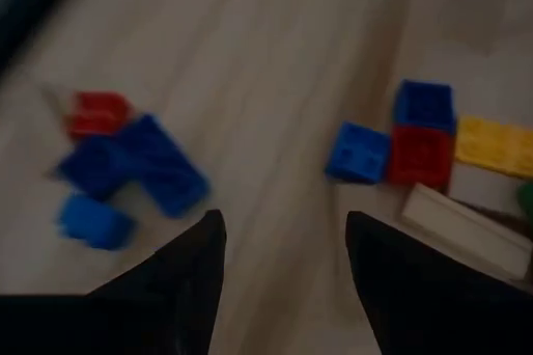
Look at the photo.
If someone pokes the left side of the yellow brick at (511, 146) from the camera's perspective, does it slide closer or farther with respect to the red brick at (421, 152)?
Farther
In the picture, if the yellow brick at (511, 146) slid a little to the right, would the sideways gap between the yellow brick at (511, 146) and the red brick at (421, 152) widen?
Yes
